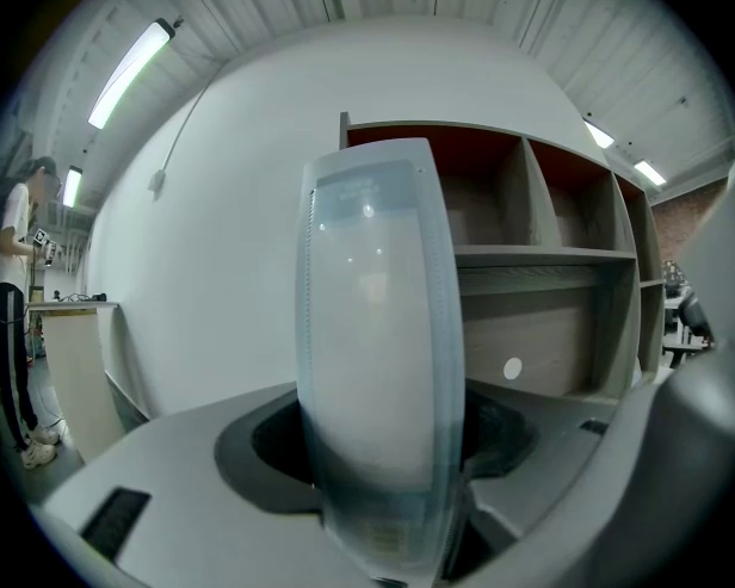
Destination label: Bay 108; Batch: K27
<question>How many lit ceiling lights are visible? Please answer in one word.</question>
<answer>Four</answer>
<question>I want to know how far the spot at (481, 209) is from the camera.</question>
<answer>Looks like 32.6 cm.</answer>
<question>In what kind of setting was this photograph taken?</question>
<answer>It was taken indoors, in a workshop-like or office-like room.</answer>
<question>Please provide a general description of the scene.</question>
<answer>A tall, pale, translucent item with bluish edges stands upright in the centre, close to the grey and black parts of a gripper. Behind it are a white wall and a wooden shelving unit with open compartments. A person stands at the far left near a table, and lights are mounted on the ceiling.</answer>
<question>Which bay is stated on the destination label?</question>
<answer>The destination label states Bay 108.</answer>
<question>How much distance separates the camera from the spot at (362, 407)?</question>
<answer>Roughly 6.9 cm.</answer>
